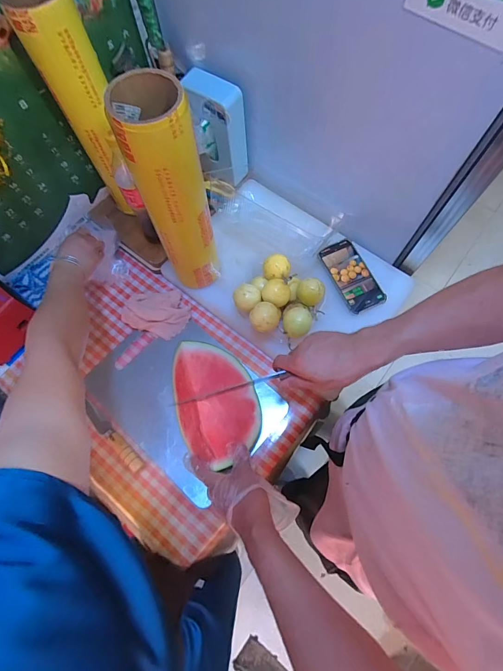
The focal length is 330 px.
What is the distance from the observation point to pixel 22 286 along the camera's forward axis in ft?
2.265

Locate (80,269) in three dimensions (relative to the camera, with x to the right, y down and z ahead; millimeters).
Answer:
(-301, -116, 583)

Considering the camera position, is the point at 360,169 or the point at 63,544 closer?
the point at 63,544

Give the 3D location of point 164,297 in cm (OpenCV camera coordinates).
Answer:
(-17.6, -7.8, 67.5)

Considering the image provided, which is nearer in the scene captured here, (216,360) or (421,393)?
(421,393)

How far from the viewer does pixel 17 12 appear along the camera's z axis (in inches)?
15.92

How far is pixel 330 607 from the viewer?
0.340 meters

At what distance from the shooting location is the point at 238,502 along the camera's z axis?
0.433 metres

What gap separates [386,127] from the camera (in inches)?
19.86

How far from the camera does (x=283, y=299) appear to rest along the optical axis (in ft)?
1.918

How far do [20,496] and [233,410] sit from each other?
0.315 metres

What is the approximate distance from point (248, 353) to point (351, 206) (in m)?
0.353

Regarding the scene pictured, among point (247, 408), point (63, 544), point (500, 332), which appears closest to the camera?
point (63, 544)

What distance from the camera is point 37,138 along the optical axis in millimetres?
594

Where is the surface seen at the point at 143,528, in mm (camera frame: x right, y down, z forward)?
(-183, 327, 567)

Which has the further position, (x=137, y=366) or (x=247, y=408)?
(x=137, y=366)

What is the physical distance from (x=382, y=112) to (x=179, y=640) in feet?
2.576

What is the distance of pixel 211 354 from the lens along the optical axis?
0.573 meters

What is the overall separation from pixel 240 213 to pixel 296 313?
0.306 meters

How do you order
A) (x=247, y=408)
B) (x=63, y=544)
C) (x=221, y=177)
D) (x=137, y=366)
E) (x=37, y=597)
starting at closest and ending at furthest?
(x=37, y=597)
(x=63, y=544)
(x=247, y=408)
(x=137, y=366)
(x=221, y=177)

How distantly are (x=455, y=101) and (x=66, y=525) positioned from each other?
0.633m

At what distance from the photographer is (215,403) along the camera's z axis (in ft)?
1.738

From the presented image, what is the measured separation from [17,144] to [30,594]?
0.662 meters
